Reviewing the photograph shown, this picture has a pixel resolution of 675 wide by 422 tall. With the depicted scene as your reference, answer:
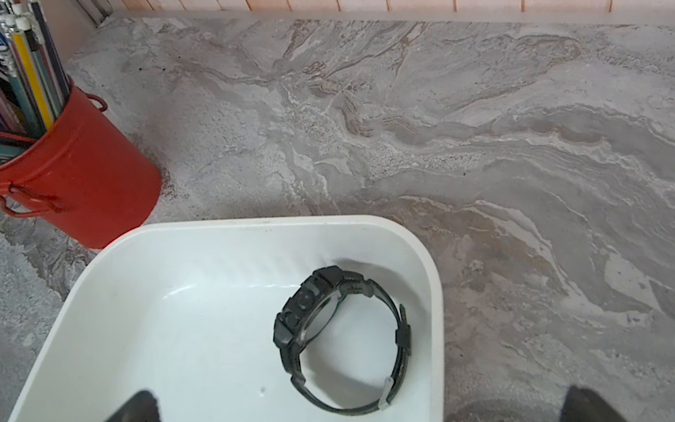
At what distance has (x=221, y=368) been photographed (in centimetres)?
33.1

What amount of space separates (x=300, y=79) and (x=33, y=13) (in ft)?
0.741

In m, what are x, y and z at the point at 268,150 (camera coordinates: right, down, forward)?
(-0.065, -0.055, 0.427)

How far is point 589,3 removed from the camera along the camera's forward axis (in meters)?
0.377

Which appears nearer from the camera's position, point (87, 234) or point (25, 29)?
point (25, 29)

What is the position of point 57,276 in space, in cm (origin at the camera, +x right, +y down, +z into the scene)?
(-25.0, 5.2, 43.3)

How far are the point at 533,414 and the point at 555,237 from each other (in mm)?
104

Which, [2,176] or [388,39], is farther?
[388,39]

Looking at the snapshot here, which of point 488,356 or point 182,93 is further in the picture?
point 182,93

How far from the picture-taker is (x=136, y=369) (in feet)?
1.122

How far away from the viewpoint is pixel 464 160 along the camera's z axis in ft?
1.146

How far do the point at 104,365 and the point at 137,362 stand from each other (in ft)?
0.072

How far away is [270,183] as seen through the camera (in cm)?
40.6

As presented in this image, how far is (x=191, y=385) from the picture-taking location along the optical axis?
0.333 m

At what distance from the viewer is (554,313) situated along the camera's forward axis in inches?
10.83

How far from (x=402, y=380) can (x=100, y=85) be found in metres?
0.515

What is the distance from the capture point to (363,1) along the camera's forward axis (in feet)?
1.598

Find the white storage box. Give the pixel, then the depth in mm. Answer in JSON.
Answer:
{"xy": [202, 357], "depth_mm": 341}
